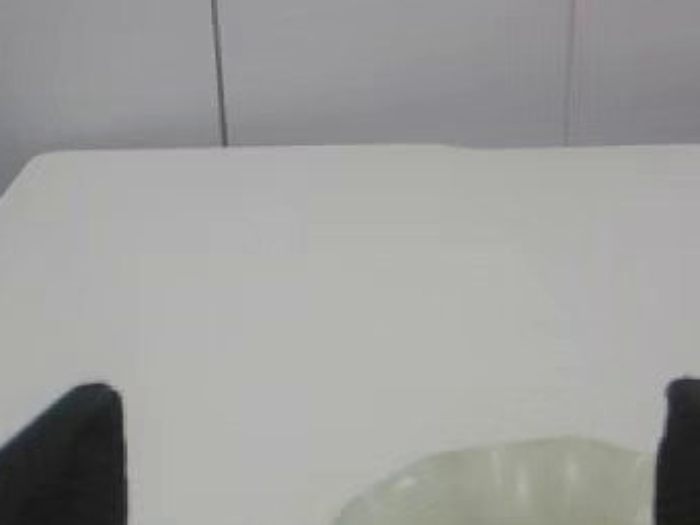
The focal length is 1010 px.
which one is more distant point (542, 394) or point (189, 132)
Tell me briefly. I'd go with point (189, 132).
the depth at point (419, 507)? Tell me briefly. That's 43.4 cm.
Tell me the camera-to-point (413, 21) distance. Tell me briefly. About 94.8 cm.
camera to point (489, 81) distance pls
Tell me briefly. The depth is 97.6 cm.
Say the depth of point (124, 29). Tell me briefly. I'd say 93.6 cm.
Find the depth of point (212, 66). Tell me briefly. About 95.8 cm.
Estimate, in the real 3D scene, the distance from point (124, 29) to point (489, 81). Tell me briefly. It comes to 35.2 cm.
